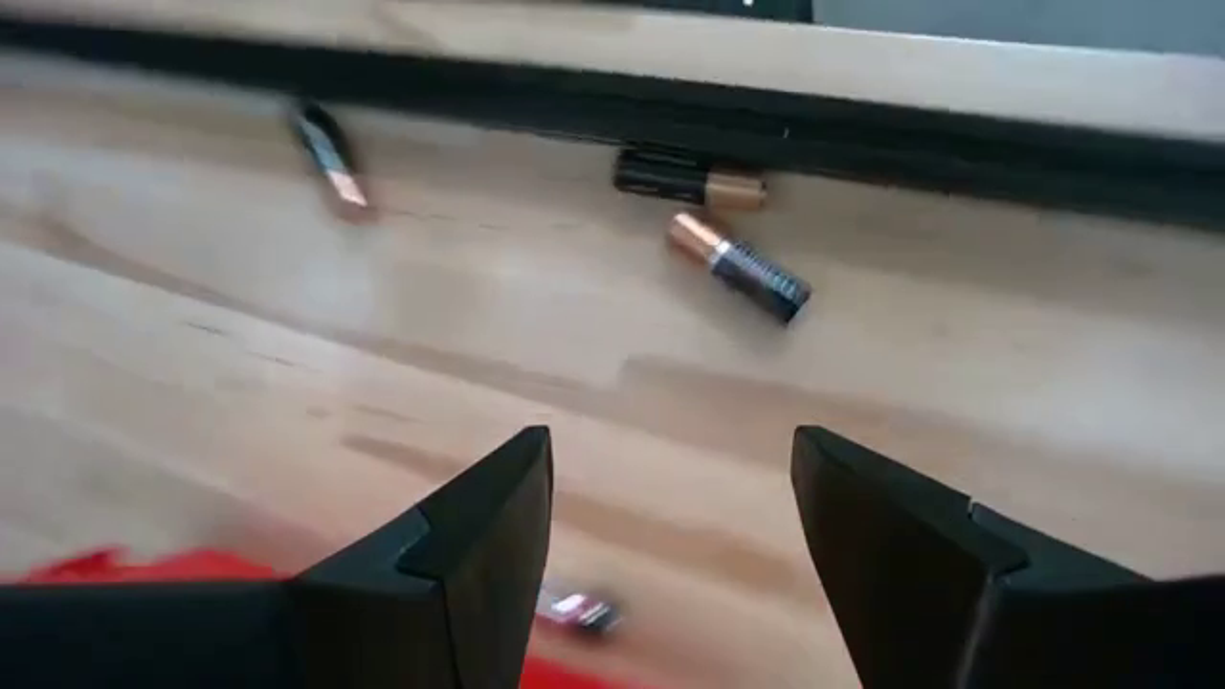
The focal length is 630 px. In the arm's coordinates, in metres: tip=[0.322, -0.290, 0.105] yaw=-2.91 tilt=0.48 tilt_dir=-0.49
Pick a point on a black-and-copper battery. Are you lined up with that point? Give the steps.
Black-and-copper battery: at (751, 274)
Where the gripper would land: (771, 386)
Error right in the picture ≈ -0.005 m
Error up in the picture ≈ 0.036 m
Picture right, in the arm's axes = (cos(yaw), sin(yaw)) = (cos(-2.91), sin(-2.91)) = (-0.973, -0.230)
Picture up, in the arm's axes = (-sin(yaw), cos(yaw)) = (0.230, -0.973)
Move = error right × picture right + error up × picture up = -0.005 × (-0.973, -0.230) + 0.036 × (0.230, -0.973) = (0.013, -0.034) m
New position = tip + move = (0.322, -0.290) + (0.013, -0.034) = (0.335, -0.324) m
Length of the move = √(0.013² + (-0.034)²) = 0.036 m
Lined up (within 0.02 m)? 0.036 ≥ 0.02, so no
